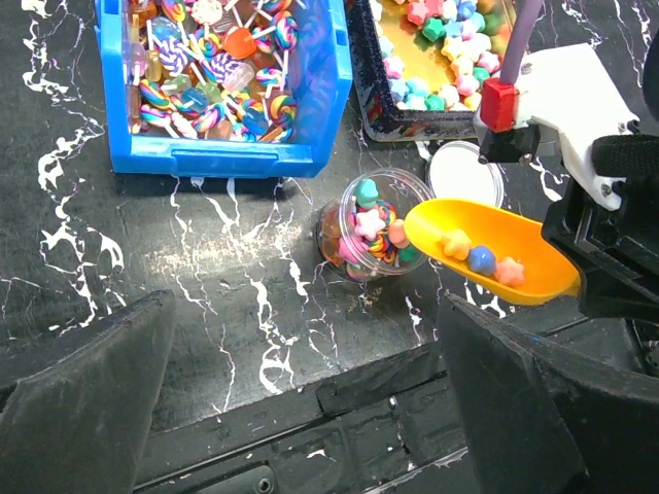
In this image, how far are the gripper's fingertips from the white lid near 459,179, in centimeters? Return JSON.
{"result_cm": 33.8}
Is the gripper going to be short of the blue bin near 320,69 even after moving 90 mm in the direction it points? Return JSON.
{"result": true}
